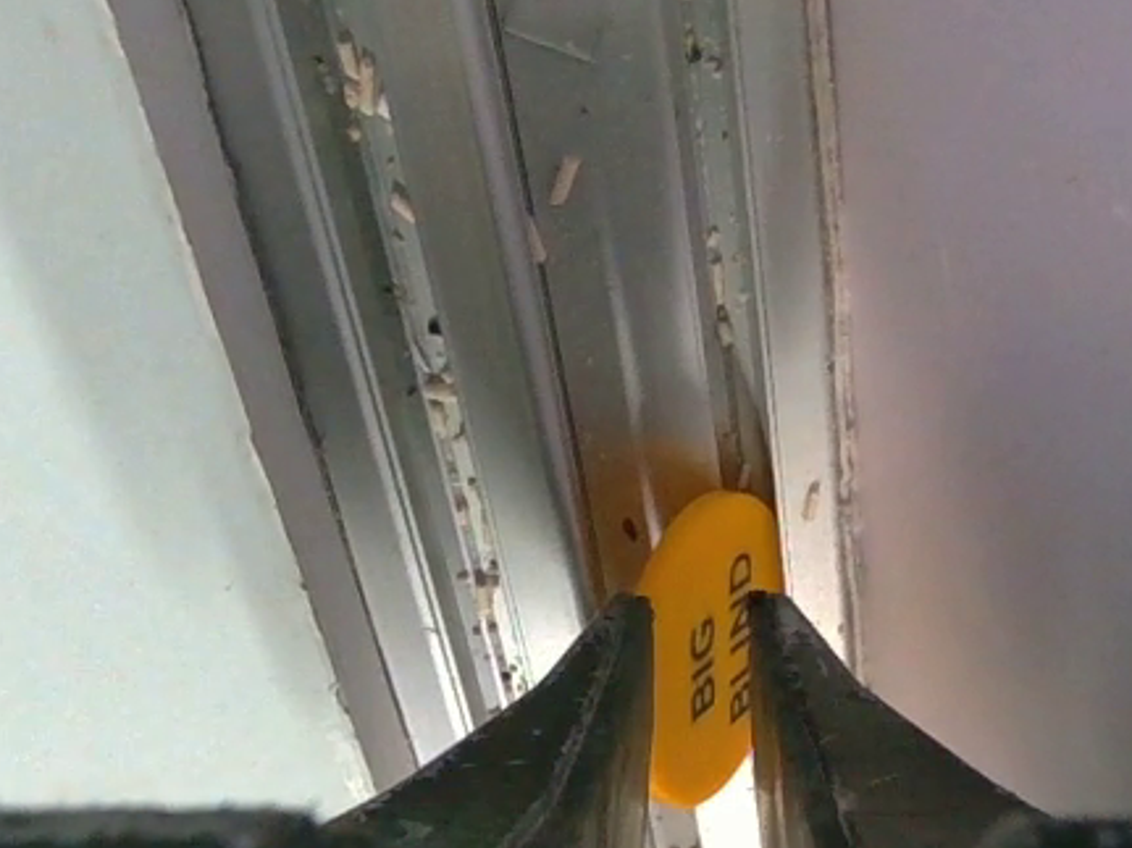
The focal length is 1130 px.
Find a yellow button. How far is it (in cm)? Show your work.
Location: (713, 563)
Opposite edges: (666, 801), (728, 492)
Size in the image = √((728 - 666)² + (801 - 492)²) = 315 px
Physical size ≈ 4.5 cm
Distance = focal length × physical size / size in the image = 1130 × 4.5 / 315 = 16.1 cm
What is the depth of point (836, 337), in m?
0.166
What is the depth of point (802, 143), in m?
0.153
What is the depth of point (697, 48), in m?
0.148
